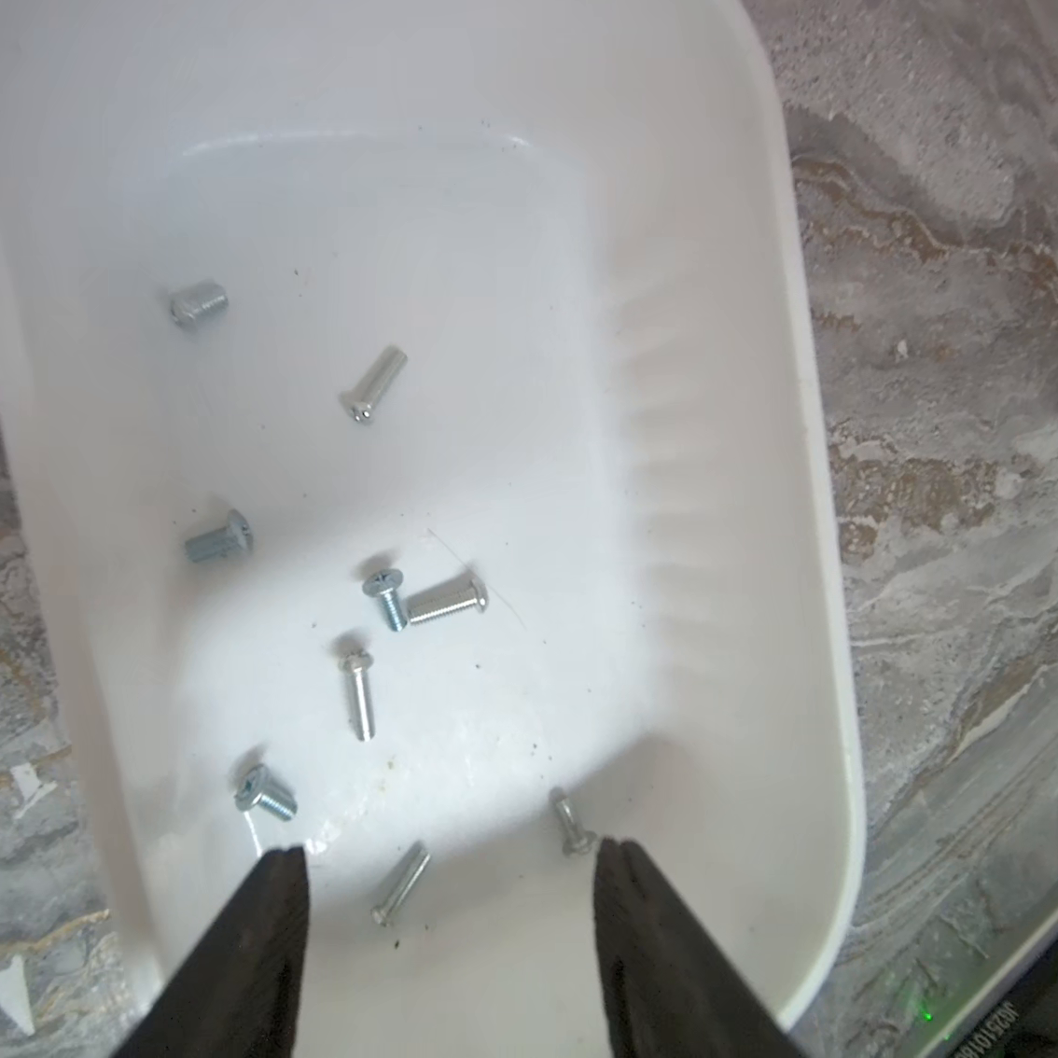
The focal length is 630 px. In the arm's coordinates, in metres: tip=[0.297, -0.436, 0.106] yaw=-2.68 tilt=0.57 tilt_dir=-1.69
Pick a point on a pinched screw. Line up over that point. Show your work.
Pinched screw: at (382, 585)
Spot straight below the gripper: (351, 703)
Error right in the image ≈ 0.010 m
Error up in the image ≈ 0.031 m
Image right, in the arm's axes = (cos(yaw), sin(yaw)) = (cos(-2.68), sin(-2.68)) = (-0.895, -0.445)
Image up, in the arm's axes = (-sin(yaw), cos(yaw)) = (0.445, -0.895)
Move = error right * image right + error up * image up = 0.010 * (-0.895, -0.445) + 0.031 * (0.445, -0.895) = (0.005, -0.032) m
Goal = tip + move = (0.297, -0.436) + (0.005, -0.032) = (0.302, -0.468) m
Length of the move = sqrt(0.005^2 + (-0.032)^2) = 0.032 m
Already lined up (within 0.02 m)? 0.032 >= 0.02, so no
